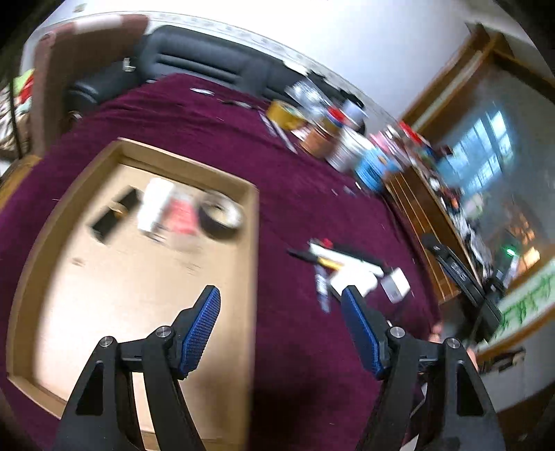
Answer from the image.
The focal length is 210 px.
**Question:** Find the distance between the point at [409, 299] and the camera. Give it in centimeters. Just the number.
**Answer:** 38.5

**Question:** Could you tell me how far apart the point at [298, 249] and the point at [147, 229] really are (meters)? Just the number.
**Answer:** 0.198

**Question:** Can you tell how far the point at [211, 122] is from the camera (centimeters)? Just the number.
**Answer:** 38.3

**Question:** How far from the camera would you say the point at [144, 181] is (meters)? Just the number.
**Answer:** 0.229

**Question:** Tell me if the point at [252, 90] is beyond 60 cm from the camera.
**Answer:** yes

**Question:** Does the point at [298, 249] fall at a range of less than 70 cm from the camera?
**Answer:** yes

